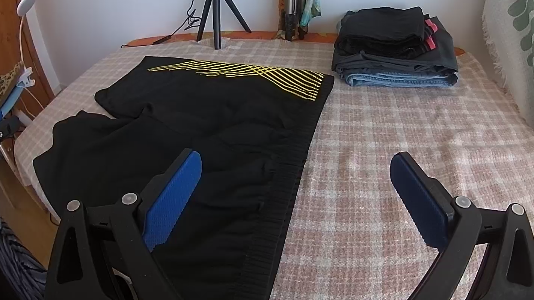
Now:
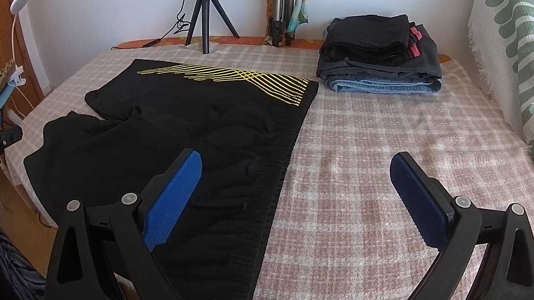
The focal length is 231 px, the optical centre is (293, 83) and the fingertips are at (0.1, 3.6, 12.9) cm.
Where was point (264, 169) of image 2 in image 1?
[279, 167]
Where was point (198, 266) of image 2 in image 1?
[211, 268]
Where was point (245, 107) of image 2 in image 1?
[258, 104]
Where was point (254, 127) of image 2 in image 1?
[269, 124]
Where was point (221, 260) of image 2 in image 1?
[236, 261]
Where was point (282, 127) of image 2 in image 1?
[296, 123]
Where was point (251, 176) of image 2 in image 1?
[267, 174]
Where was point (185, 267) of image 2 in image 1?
[197, 269]
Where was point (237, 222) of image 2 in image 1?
[251, 222]
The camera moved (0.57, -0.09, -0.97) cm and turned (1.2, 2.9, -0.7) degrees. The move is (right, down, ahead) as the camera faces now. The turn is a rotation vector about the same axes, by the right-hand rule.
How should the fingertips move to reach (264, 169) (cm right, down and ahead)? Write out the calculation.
In image 1: (279, 167)
Lens distortion: small
With the camera's turn undone = (279, 167) rotated by (-1.2, -2.9, 0.7) degrees = (266, 173)
Shift in y = 173 - 169 = 4 px, too small to triangulate
Depth by eye ≈ 25.7 cm
Right of the camera ≈ -3.4 cm
Down from the camera ≈ 10.1 cm
Offset = (right, down, depth) - fingertips = (-3.4, 10.1, 25.7) - (0.1, 3.6, 12.9) = (-3.5, 6.5, 12.8) cm
Between the fingers? no
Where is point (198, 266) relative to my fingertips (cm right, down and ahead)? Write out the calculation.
In image 1: (211, 268)
Lens distortion: too large to triangulate
Depth by eye ≈ 15.1 cm
Right of the camera ≈ -8.9 cm
Down from the camera ≈ 17.2 cm
Offset = (right, down, depth) - fingertips = (-8.9, 17.2, 15.1) - (0.1, 3.6, 12.9) = (-9.0, 13.6, 2.2) cm
Between the fingers? no
